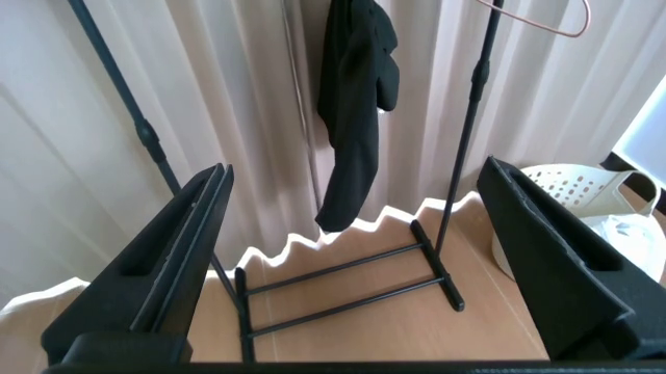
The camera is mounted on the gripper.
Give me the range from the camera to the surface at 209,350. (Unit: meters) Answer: ~1.19 m.
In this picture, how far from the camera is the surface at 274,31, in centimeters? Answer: ~84 cm.
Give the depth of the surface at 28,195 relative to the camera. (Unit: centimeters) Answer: ~100 cm.
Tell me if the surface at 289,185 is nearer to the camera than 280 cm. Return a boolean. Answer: True
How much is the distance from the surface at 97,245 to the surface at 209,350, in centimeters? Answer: ~55 cm.
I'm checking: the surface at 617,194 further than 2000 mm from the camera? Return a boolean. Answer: False
